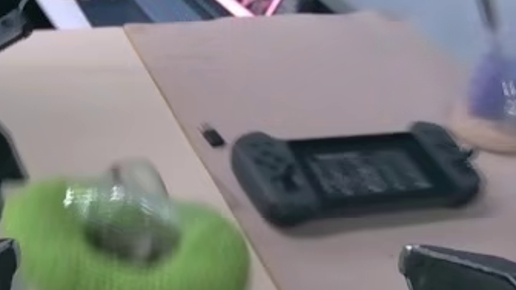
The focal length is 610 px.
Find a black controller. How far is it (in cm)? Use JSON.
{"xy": [300, 181], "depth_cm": 46.8}
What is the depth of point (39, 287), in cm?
18.9
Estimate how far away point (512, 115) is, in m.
0.58
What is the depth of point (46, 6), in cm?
118.5
